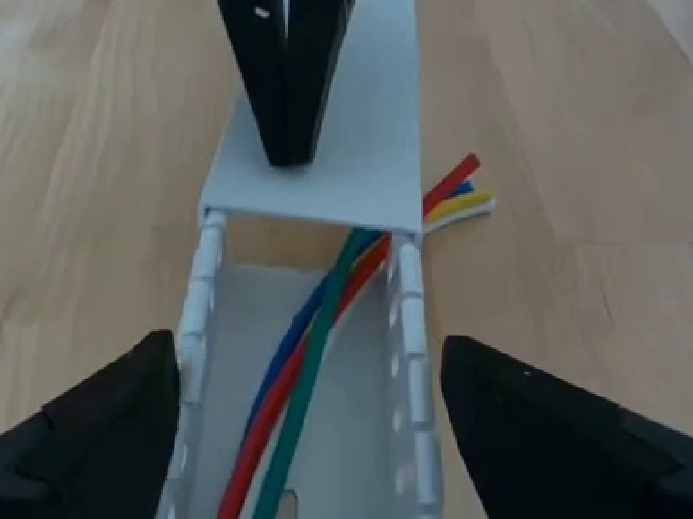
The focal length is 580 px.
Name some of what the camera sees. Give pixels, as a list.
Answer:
- cables (296, 348)

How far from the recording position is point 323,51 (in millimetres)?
126

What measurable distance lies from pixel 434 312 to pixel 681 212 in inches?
3.95

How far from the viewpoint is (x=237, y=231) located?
0.598 ft

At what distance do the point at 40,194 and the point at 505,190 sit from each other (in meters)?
0.160

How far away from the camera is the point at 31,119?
205 mm

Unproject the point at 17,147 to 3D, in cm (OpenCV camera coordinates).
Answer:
(-12.0, -4.1, 19.6)

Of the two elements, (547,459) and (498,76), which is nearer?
(547,459)

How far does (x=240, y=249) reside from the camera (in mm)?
178

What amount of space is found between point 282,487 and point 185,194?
10.4 centimetres

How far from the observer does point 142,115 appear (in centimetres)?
21.3

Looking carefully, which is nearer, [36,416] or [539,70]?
[36,416]

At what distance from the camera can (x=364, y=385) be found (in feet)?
0.501

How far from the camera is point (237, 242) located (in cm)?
18.0

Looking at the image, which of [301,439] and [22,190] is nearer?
[301,439]

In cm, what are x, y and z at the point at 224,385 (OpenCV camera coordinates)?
(-3.2, 3.3, 14.9)

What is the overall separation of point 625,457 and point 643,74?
0.779 ft

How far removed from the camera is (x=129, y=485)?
0.075m
